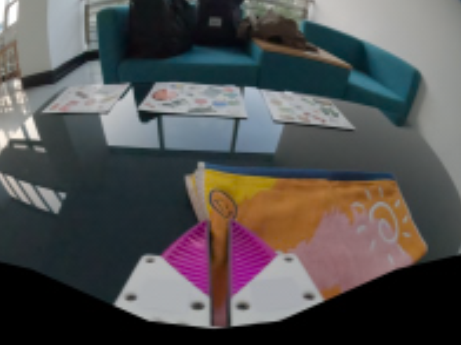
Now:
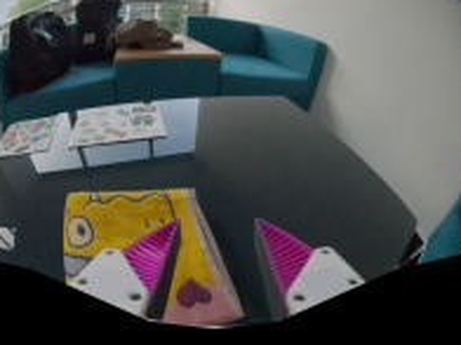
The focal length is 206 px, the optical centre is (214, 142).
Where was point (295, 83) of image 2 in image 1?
[396, 104]
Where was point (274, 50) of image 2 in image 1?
[376, 68]
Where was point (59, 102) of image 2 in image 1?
[195, 76]
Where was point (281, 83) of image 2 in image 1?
[387, 101]
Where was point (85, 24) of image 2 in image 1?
[210, 7]
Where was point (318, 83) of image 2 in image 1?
[411, 107]
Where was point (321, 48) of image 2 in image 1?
[416, 75]
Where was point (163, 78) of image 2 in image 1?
[303, 77]
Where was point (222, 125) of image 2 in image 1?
[381, 130]
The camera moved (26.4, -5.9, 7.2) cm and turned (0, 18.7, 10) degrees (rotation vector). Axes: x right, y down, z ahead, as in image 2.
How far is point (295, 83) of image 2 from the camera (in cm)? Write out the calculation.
Same point in image 1: (396, 104)
Lens distortion: too large to triangulate
Depth by eye ≈ 107.8 cm
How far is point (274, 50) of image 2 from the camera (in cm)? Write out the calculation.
Same point in image 1: (376, 68)
Lens distortion: too large to triangulate
Depth by eye ≈ 133.8 cm
